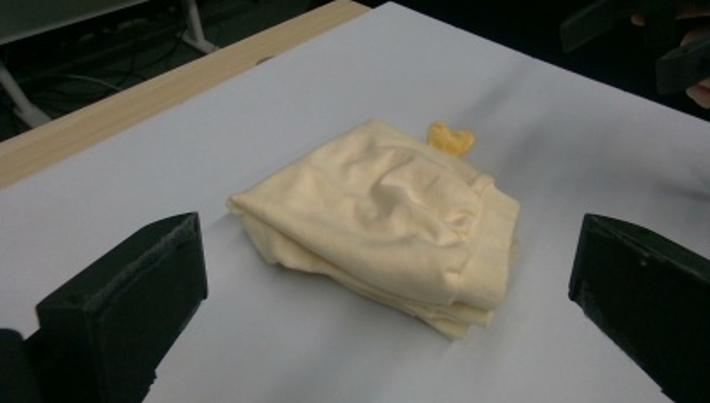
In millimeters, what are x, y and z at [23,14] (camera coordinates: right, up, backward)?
(-1110, 625, -1246)

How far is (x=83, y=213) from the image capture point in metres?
0.310

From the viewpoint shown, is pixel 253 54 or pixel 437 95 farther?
pixel 253 54

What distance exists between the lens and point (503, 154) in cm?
39.3

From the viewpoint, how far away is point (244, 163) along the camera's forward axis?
35.9cm

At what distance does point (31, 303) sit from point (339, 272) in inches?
8.51

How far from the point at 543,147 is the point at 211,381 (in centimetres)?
37.9

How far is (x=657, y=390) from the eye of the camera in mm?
253

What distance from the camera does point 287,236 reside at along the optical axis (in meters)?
0.263

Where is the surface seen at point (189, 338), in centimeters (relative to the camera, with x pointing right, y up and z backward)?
(-11.2, -9.2, -25.1)

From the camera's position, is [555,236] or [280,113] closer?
[555,236]

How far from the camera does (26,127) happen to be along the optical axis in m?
1.336

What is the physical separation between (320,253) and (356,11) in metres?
0.530

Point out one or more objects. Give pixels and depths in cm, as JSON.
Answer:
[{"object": "garment", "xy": [389, 218], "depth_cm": 25.7}]

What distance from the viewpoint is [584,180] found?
1.230 ft

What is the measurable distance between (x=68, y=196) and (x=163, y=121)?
0.378 feet

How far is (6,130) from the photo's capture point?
1.320 metres
